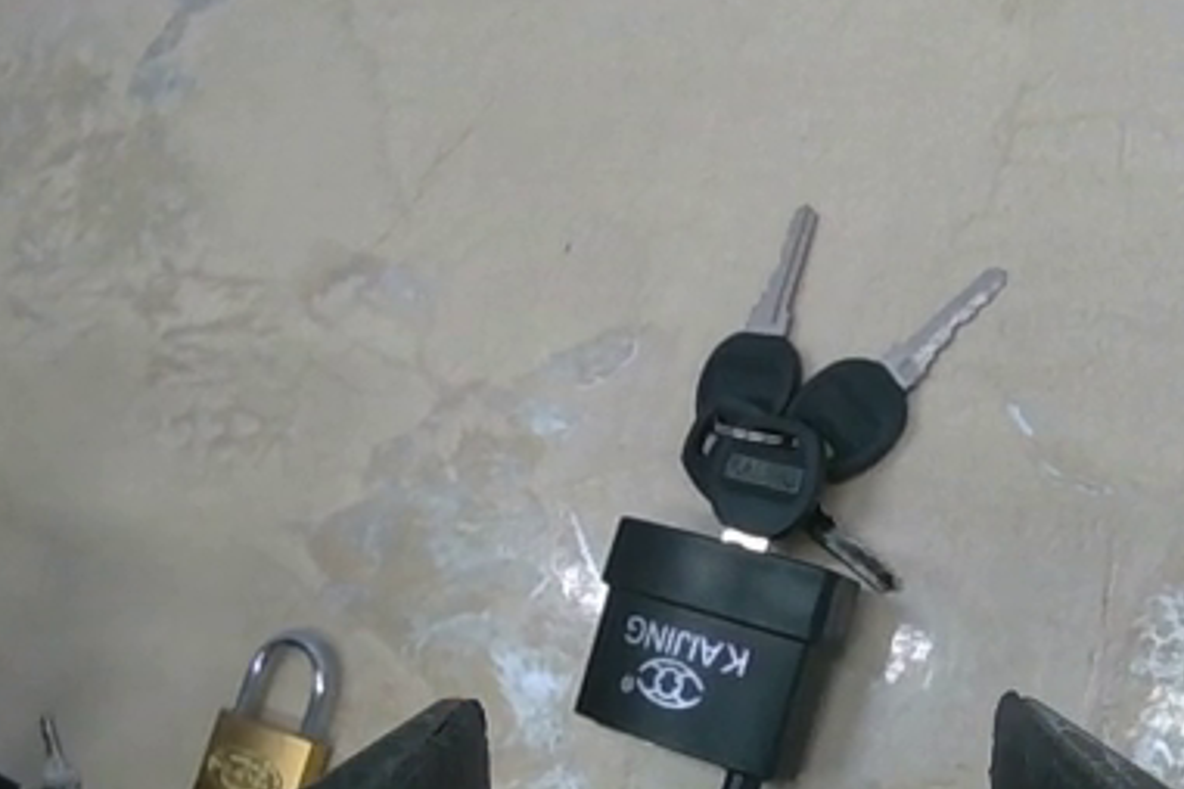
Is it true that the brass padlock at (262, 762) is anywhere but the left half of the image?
no
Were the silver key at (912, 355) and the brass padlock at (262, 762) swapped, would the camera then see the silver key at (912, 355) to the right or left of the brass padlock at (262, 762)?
left
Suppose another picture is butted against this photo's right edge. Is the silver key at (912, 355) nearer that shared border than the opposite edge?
yes
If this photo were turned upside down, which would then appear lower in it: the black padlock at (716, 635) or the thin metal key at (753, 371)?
the thin metal key
